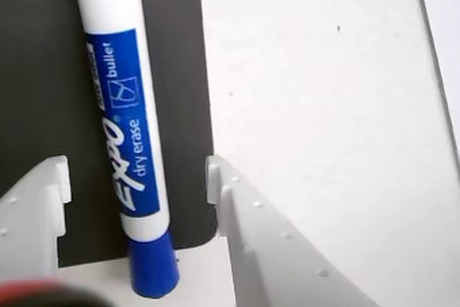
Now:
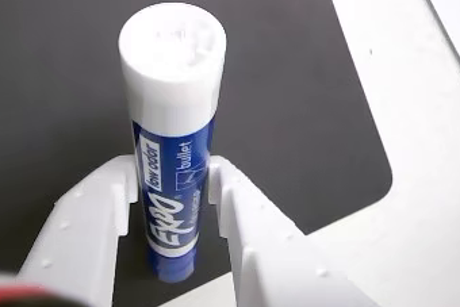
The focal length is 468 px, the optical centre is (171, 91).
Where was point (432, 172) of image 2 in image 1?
[372, 167]
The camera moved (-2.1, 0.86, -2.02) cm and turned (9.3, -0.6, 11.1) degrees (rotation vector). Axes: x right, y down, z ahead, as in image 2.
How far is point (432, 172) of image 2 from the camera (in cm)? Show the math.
Match in image 1: (372, 167)
Lens distortion: small
Corrected for the turn = (372, 167) rotated by (-9.3, 0.6, -11.1) degrees = (404, 205)
Shift in y = 205 - 172 = 33 px
Pixels from centre = 205 - 91 = 114 px
Depth = (focal length * move down - pixels from centre * move ahead) / shift = (468 * 0.86 - 114 * (-2.02)) / 33 = (402.48 - (-230.28)) / 33 = 632.76 / 33 = 19.2 cm
